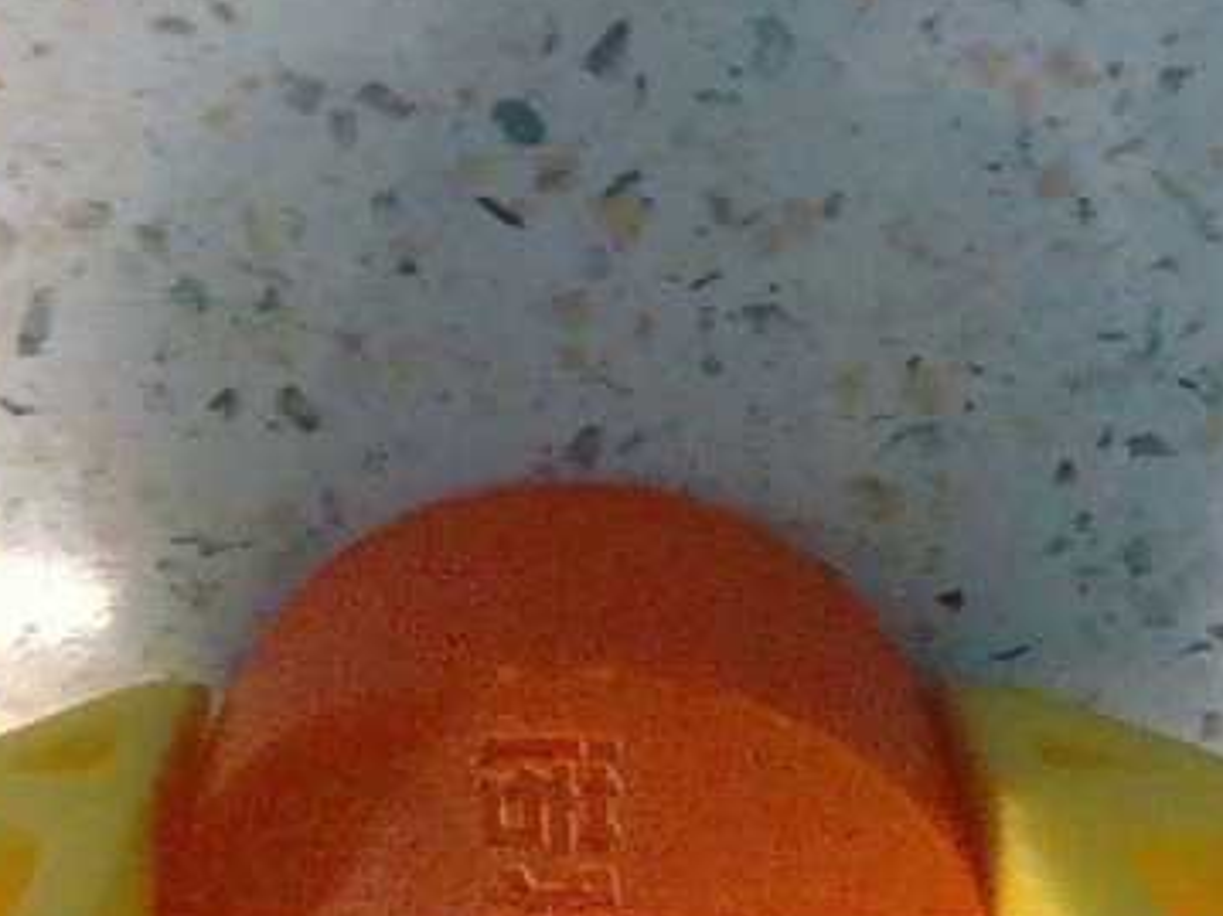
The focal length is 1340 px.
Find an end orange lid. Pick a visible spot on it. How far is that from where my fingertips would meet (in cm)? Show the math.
Where the fingertips would meet: pixel (576, 760), depth ≈ 9.3 cm
End orange lid: pixel (570, 781), depth ≈ 7.3 cm
Forward = object depth − fingertip depth = 7.3 − 9.3 = -2.0 cm
Right of the fingertips ≈ -0.1 cm
Down from the fingertips ≈ -0.6 cm
Total distance = √(forward² + right² + down²) = √((-2.0)² + (-0.1)² + (-0.6)²) = 2.1 cm
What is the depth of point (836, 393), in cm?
8.6
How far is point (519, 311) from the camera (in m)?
0.085
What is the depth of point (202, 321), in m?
0.086
